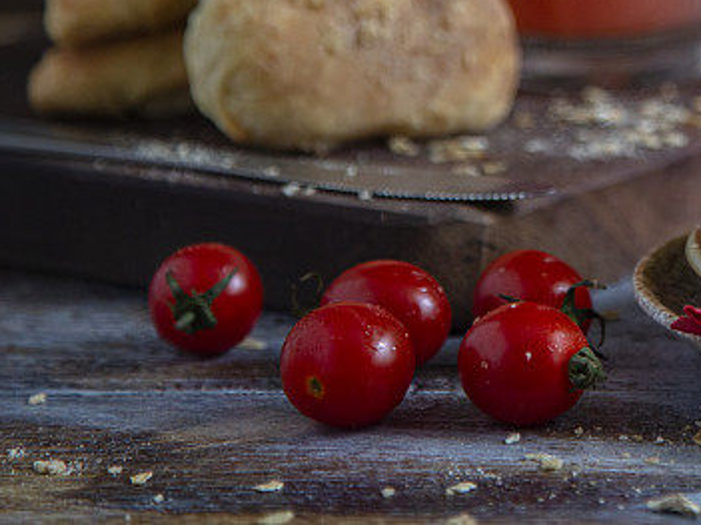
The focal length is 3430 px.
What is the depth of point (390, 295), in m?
0.737
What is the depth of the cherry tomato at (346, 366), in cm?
70.5
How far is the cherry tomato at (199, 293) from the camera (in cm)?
74.6
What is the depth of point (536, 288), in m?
0.744
